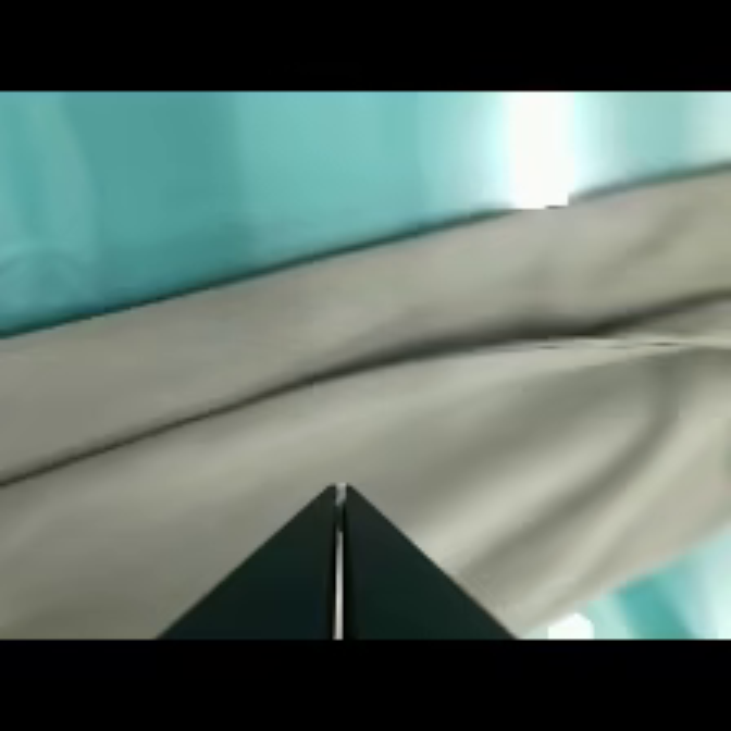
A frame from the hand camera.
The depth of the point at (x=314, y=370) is 27.0 cm.
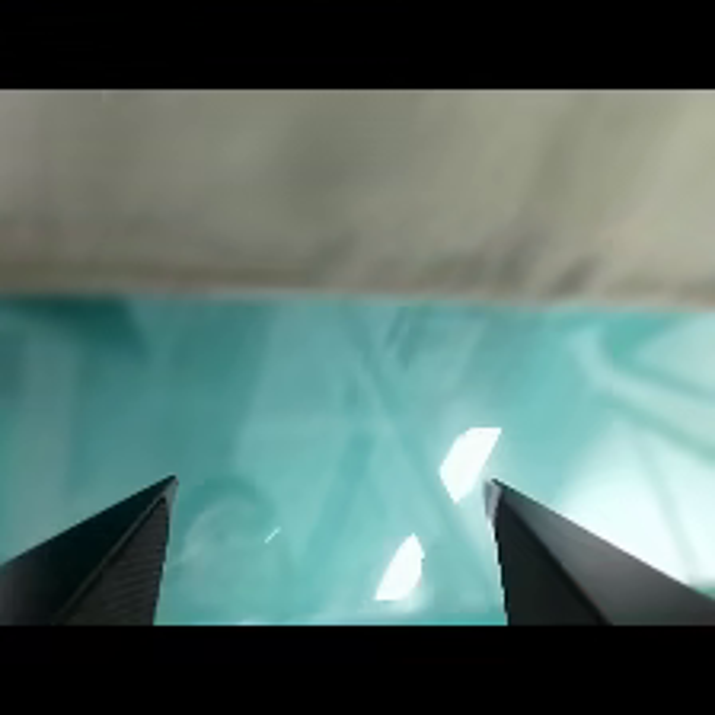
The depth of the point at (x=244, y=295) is 19.2 cm.
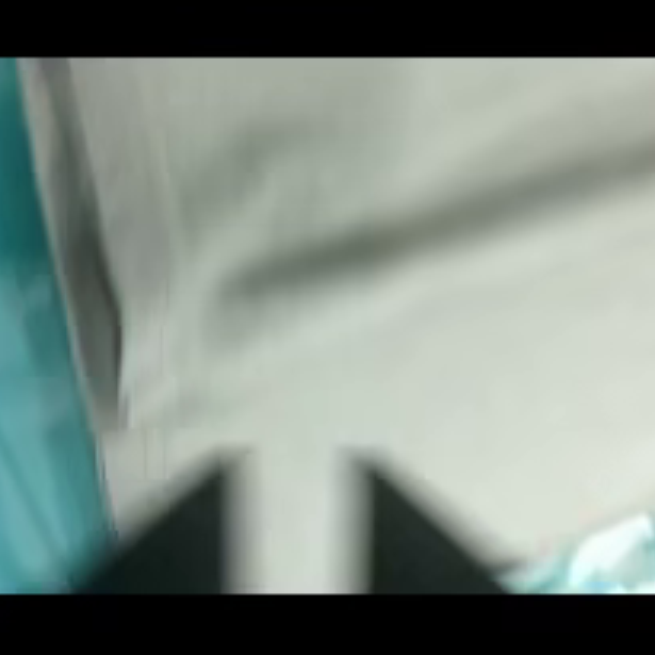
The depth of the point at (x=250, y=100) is 19.8 cm.
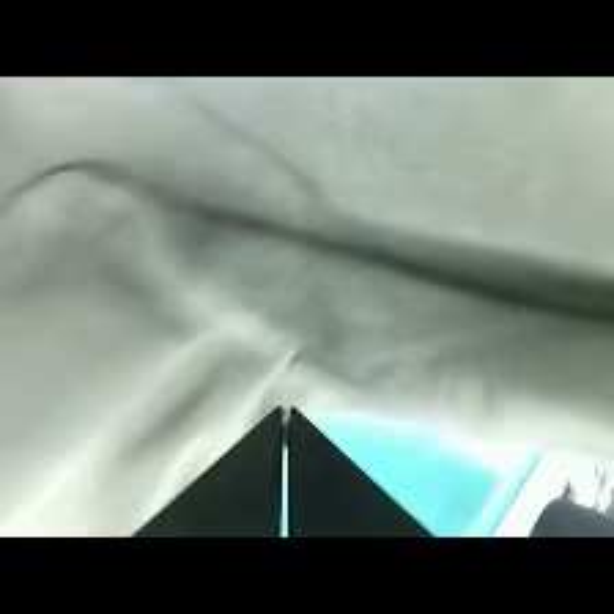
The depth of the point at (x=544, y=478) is 56.0 cm.
